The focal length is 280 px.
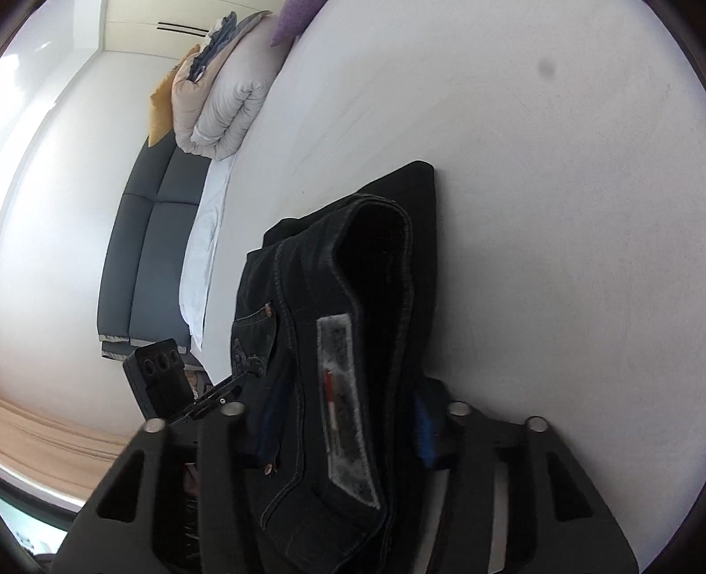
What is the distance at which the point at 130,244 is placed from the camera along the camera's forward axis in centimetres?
138.5

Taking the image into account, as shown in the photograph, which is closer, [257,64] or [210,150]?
[257,64]

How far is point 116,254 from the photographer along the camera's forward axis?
1.323 m

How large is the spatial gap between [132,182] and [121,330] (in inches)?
39.82

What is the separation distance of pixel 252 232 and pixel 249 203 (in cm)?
11.4

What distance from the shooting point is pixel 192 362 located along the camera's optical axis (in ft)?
4.834

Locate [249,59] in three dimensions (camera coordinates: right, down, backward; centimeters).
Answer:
(-38.6, -85.9, -71.5)

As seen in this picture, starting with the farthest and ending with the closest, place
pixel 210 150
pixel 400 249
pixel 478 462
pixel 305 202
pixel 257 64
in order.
pixel 210 150, pixel 257 64, pixel 305 202, pixel 400 249, pixel 478 462

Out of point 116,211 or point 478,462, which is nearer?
point 478,462

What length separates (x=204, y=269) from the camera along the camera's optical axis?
1.159m

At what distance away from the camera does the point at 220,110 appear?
78.7 cm

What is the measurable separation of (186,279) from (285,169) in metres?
1.172

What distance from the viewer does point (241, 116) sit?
0.828 meters

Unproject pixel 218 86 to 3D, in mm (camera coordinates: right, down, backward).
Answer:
(-492, -739, -725)

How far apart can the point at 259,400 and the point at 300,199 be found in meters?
0.261

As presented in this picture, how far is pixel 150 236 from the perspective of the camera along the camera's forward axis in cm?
146.1

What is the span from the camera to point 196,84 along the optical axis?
0.697 m

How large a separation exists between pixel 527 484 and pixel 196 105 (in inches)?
48.03

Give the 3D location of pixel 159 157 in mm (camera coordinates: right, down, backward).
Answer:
(-1354, -907, -1418)

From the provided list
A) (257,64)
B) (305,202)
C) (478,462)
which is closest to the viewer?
(478,462)

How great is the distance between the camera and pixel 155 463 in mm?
49

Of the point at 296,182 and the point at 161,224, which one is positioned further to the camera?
the point at 161,224

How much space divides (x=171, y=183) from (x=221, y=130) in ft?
3.041
